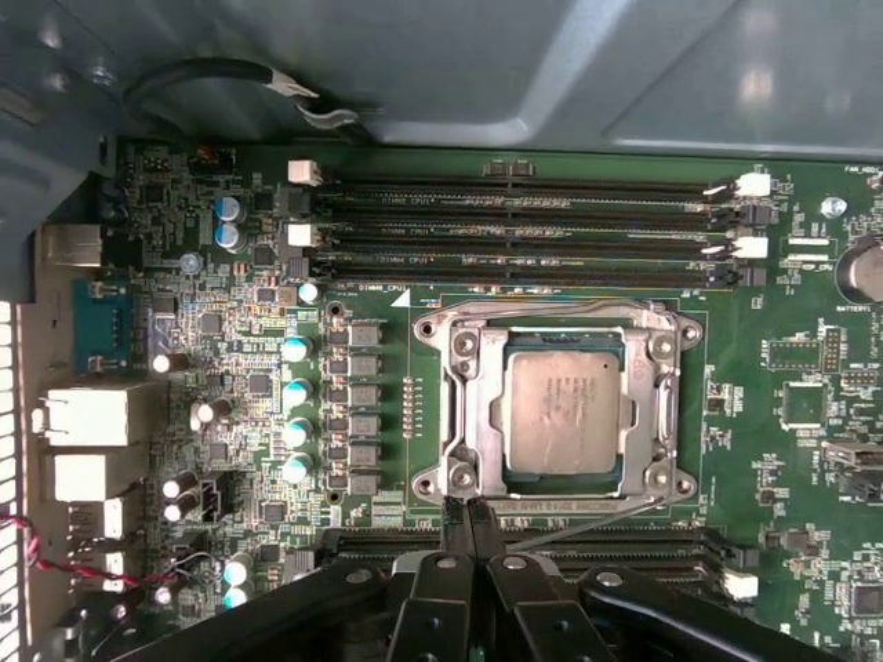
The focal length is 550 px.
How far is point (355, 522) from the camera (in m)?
0.20
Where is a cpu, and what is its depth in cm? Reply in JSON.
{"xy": [559, 408], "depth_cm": 19.0}
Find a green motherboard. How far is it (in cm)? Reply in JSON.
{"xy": [250, 374], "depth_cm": 19.3}
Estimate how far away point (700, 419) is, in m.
0.20
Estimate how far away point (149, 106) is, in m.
0.14
